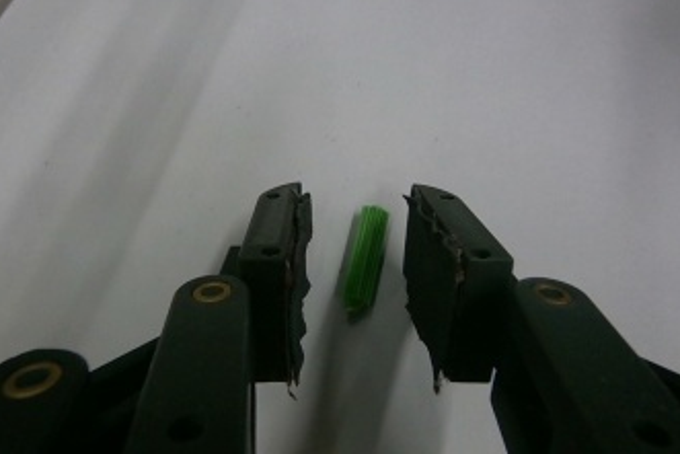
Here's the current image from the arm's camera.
Guess the length of the small green ribbed plug at (364,259). Use centimetres. Return JSON.
Answer:
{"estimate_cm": 2.9}
